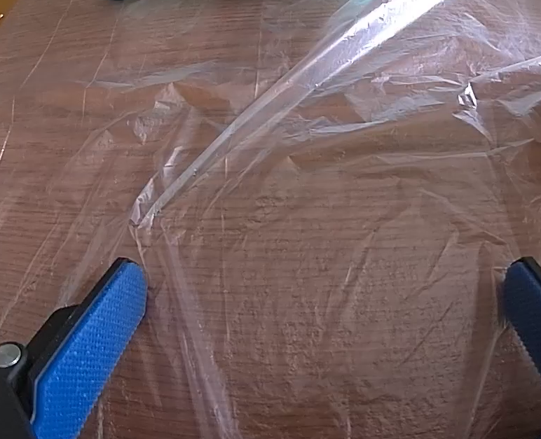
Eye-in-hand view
- Checking: how far is point column 117, row 184 from my camera right now? Report lengths in centimetres. No need to be exact. Leave out the unit.
= 13
- If you measured straight from point column 537, row 302 to point column 1, row 129 with a ruler, what would you get? Report lengths in centimetres. No need to be exact. Leave out the unit.
= 19
- Is point column 537, row 302 less than 5cm from the camera?
= no
- please estimate depth for point column 1, row 129
Report lengths in centimetres. No need to be exact. Leave out the unit.
= 15
- Would you say point column 87, row 113 lies more than 10cm from where the camera is?
= yes
- Say the depth of point column 497, row 153. Report lengths in centimetres. No need to be exact. Leave out the unit.
= 13
- depth of point column 449, row 416
Report lengths in centimetres. No need to be exact. Leave out the unit.
= 9
- Please tell me the depth of point column 312, row 262 as seen from the camera. Report lengths in centimetres. No need to be exact. Leave out the unit.
= 12
